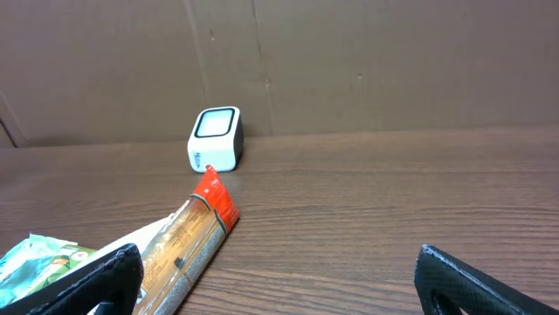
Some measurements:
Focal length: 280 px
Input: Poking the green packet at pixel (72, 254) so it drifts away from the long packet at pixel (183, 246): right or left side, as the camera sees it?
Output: Right
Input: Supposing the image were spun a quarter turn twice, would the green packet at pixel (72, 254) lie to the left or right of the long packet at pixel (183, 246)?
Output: Right
